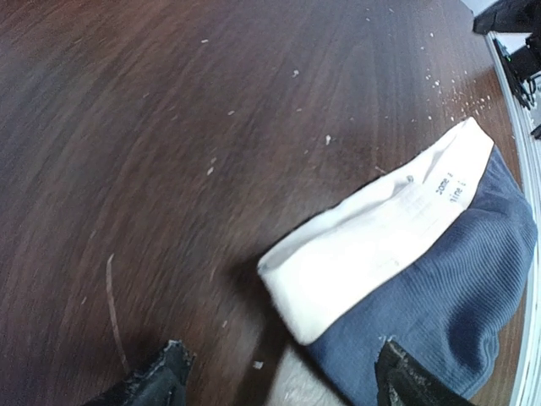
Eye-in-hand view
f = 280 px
fingertip-to-waistband at (379, 237) lateral offset:
4.7 cm to the right
the waistband at (379, 237) vert. offset from the tool axis, wrist cam:
2.2 cm up
forward distance from the gripper tips along the gripper's axis to the waistband at (379, 237):
5.1 cm
